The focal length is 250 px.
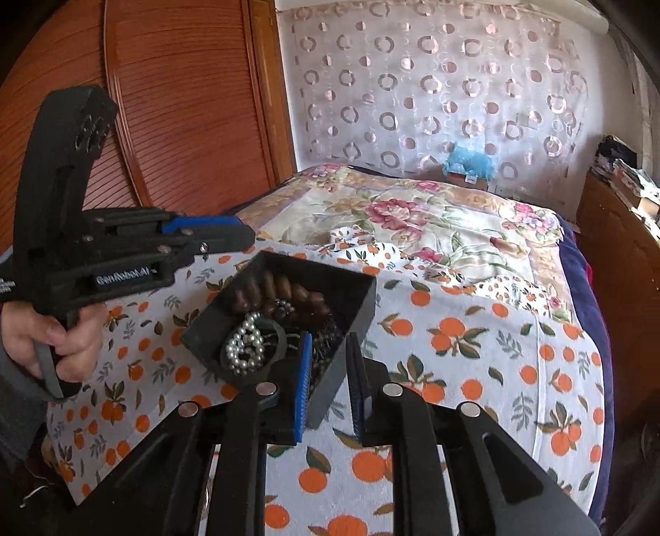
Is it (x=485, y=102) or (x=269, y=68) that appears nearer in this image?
(x=485, y=102)

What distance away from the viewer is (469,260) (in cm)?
72.6

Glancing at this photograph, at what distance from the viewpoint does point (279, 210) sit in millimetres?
1003

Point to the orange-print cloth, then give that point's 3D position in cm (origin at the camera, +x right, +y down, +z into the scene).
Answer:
(474,363), at (13.4, 7.9, 19.8)

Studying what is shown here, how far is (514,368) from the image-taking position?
183mm

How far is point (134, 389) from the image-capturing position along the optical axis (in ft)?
0.667

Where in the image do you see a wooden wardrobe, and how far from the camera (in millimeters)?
(173,103), 654 millimeters

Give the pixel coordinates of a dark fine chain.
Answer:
(326,351)

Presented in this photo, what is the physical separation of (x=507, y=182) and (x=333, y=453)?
2003 millimetres

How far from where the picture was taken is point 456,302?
9.83 inches

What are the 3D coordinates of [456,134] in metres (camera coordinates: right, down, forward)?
(0.933, -1.050, 1.464)

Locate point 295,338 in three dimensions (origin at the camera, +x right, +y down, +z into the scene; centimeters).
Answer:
(-3.0, 5.5, 22.5)

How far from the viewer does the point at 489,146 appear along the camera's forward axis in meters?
1.381

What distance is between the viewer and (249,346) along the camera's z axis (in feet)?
0.747

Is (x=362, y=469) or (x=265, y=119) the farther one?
(x=265, y=119)

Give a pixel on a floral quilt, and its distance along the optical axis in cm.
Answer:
[432,223], 91.3 cm

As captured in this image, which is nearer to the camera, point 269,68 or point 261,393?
point 261,393

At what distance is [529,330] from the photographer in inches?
8.09

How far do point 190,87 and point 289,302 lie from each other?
3.369ft

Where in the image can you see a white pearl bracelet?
(246, 346)

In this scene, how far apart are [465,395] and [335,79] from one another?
2.173m

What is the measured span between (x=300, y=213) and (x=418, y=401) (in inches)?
39.71

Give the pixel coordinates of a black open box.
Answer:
(359, 306)
